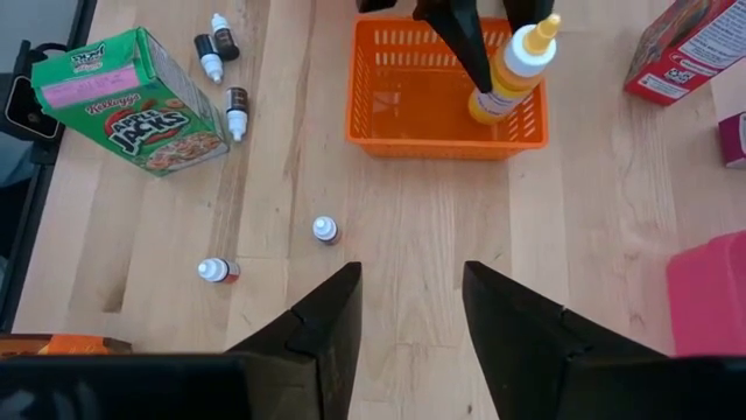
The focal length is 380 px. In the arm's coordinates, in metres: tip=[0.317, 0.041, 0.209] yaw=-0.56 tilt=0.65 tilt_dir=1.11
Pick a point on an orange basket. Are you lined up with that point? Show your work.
Orange basket: at (410, 88)
Where the gripper would land if lowered straight down: (406, 308)
Offset right in the picture ≈ 0.008 m
Offset up in the picture ≈ 0.201 m
Picture right, in the arm's axes = (cos(yaw), sin(yaw)) = (cos(-0.56), sin(-0.56)) = (0.847, -0.531)
Picture up, in the arm's axes = (-sin(yaw), cos(yaw)) = (0.531, 0.847)
Move = offset right × picture right + offset up × picture up = 0.008 × (0.847, -0.531) + 0.201 × (0.531, 0.847) = (0.114, 0.166) m
Target = tip + move = (0.317, 0.041) + (0.114, 0.166) = (0.431, 0.207) m
Distance to move = √(0.114² + 0.166²) = 0.201 m
Lined up (within 0.02 m)? 0.201 ≥ 0.02, so no
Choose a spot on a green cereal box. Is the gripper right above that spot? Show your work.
Green cereal box: at (114, 88)
Where the gripper would land if lowered straight down: (406, 308)
Offset right in the picture ≈ -0.179 m
Offset up in the picture ≈ 0.126 m
Picture right, in the arm's axes = (cos(yaw), sin(yaw)) = (cos(-0.56), sin(-0.56)) = (0.847, -0.531)
Picture up, in the arm's axes = (-sin(yaw), cos(yaw)) = (0.531, 0.847)
Move = offset right × picture right + offset up × picture up = -0.179 × (0.847, -0.531) + 0.126 × (0.531, 0.847) = (-0.085, 0.202) m
Target = tip + move = (0.317, 0.041) + (-0.085, 0.202) = (0.232, 0.243) m
Distance to move = √((-0.085)² + 0.202²) = 0.219 m
Lined up (within 0.02 m)? 0.219 ≥ 0.02, so no
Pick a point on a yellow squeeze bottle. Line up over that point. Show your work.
Yellow squeeze bottle: at (521, 58)
Where the gripper would land if lowered straight down: (406, 308)
Offset right in the picture ≈ 0.073 m
Offset up in the picture ≈ 0.146 m
Picture right, in the arm's axes = (cos(yaw), sin(yaw)) = (cos(-0.56), sin(-0.56)) = (0.847, -0.531)
Picture up, in the arm's axes = (-sin(yaw), cos(yaw)) = (0.531, 0.847)
Move = offset right × picture right + offset up × picture up = 0.073 × (0.847, -0.531) + 0.146 × (0.531, 0.847) = (0.139, 0.085) m
Target = tip + move = (0.317, 0.041) + (0.139, 0.085) = (0.456, 0.126) m
Distance to move = √(0.139² + 0.085²) = 0.163 m
Lined up before the move (within 0.02 m)? 0.163 ≥ 0.02, so no
